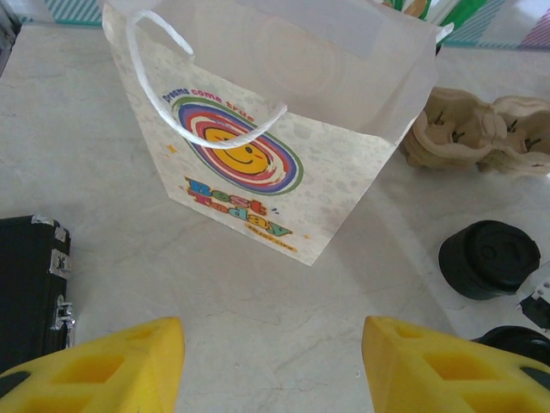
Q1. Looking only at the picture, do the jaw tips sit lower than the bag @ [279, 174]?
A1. yes

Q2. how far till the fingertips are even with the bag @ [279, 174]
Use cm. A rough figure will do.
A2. 19

